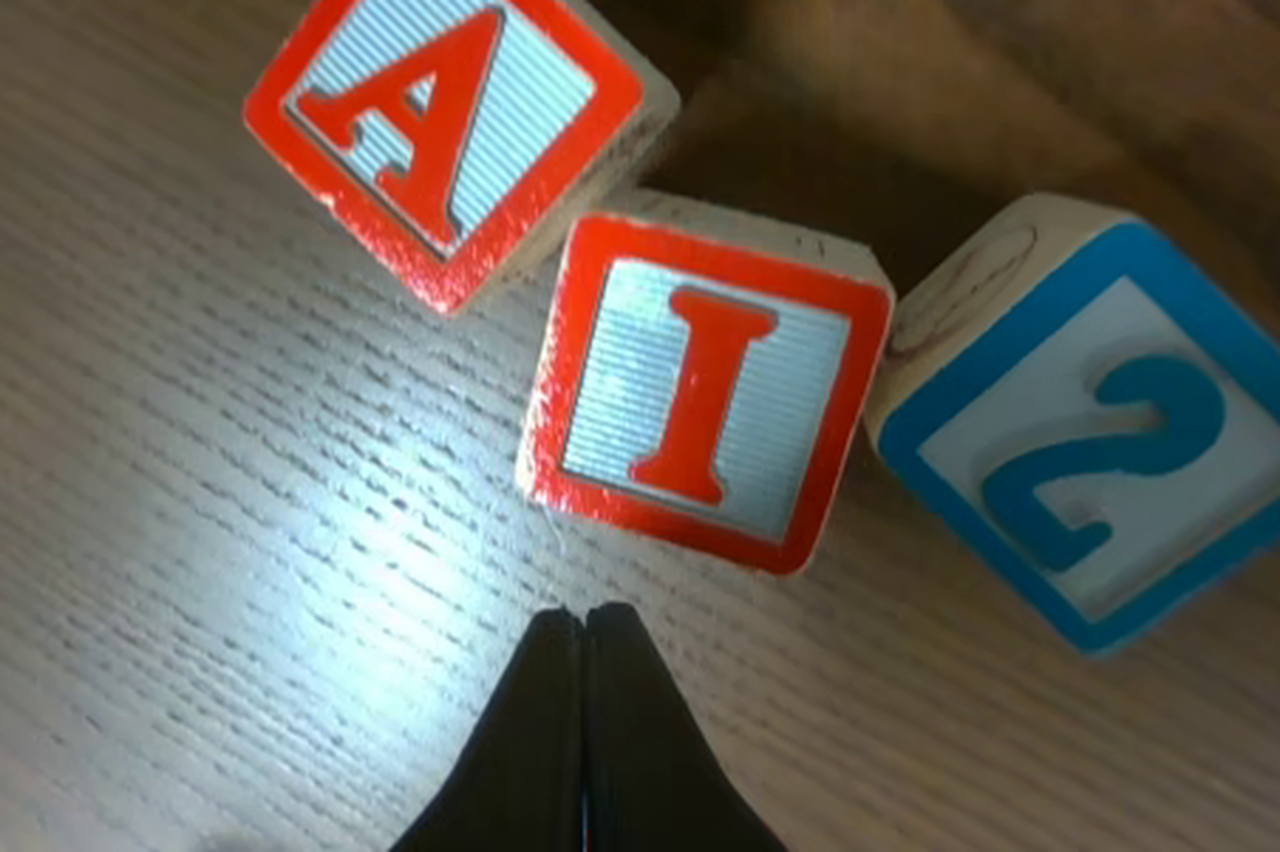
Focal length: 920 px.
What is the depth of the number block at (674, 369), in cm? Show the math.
Physical size ≈ 2.9 cm
Endpoints: (549, 335), (857, 420)
Size in pixels = √((857 - 549)² + (420 - 335)²) = 320 px
Distance from the camera = focal length × physical size / size in pixels = 920 × 2.9 / 320 = 8.3 cm
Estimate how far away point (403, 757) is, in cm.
13.9
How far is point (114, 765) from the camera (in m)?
0.152
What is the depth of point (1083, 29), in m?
0.099
